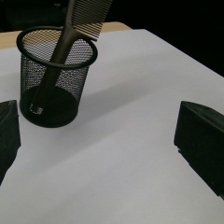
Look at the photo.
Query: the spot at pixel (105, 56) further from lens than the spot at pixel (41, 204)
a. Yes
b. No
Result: a
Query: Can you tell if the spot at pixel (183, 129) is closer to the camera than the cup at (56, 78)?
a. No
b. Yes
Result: b
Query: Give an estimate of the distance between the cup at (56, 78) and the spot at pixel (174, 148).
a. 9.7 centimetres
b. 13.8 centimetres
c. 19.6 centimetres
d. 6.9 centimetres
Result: c
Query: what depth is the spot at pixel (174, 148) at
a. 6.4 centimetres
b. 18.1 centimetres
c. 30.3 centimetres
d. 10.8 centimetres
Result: c
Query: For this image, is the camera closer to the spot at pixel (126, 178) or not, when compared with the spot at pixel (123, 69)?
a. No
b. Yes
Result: b
